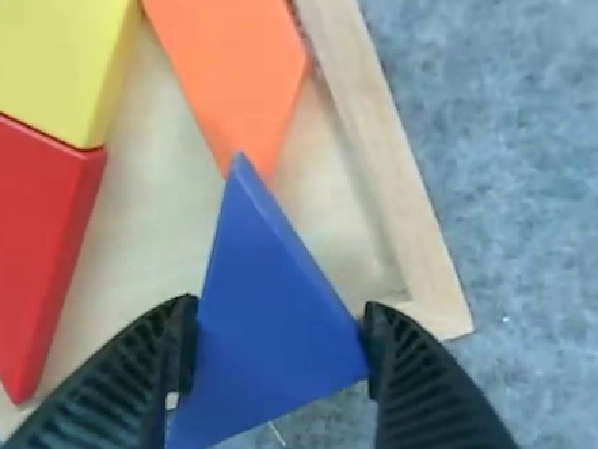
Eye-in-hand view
the square wooden tray at (353, 121) distance from the spot at (88, 315) = 8.0 cm
viewer distance to the spot at (315, 2) = 10.9 cm
the square wooden tray at (353, 121) observed depth = 11.4 cm
the yellow wooden triangle at (22, 12) depth (from camera) = 11.9 cm
the spot at (522, 217) camera range = 12.0 cm
lens-to-spot at (258, 111) distance = 11.6 cm
